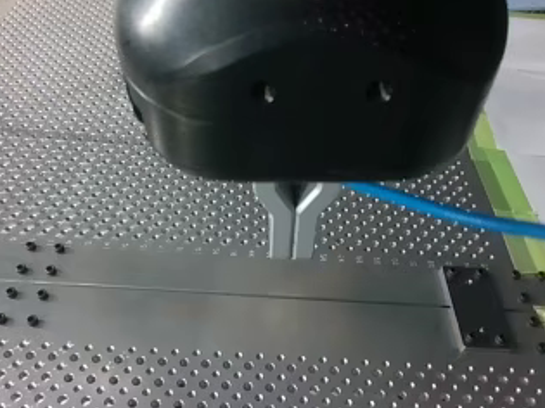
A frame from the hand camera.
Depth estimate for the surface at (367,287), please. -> 56.0 centimetres
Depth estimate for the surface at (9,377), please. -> 45.3 centimetres
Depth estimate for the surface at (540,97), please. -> 87.8 centimetres
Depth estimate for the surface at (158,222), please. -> 59.8 centimetres
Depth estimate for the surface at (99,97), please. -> 75.3 centimetres
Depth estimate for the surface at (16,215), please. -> 58.5 centimetres
